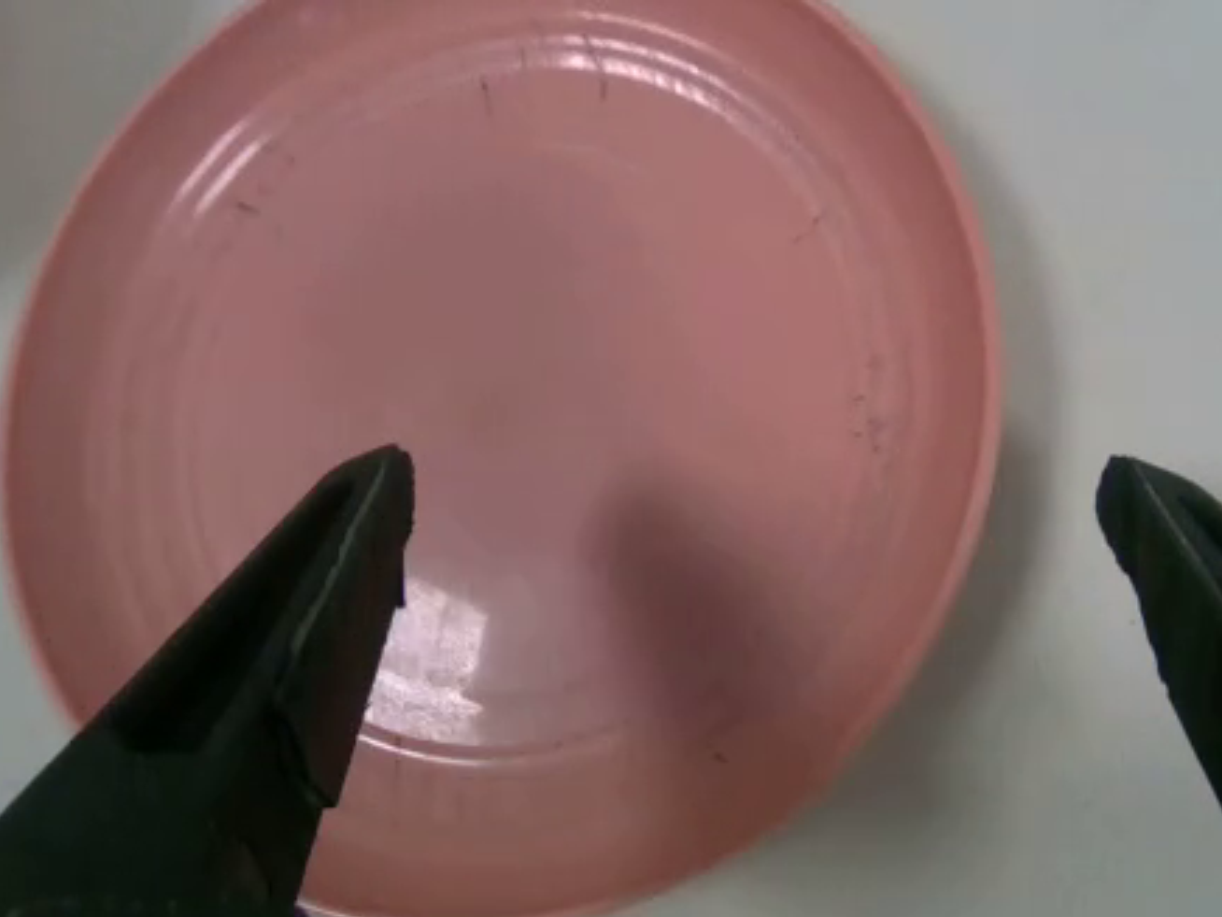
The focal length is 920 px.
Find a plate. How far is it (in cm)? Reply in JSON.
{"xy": [503, 447], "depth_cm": 18.7}
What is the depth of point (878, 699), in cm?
14.6
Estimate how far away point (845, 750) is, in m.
0.146
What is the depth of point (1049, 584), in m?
0.168
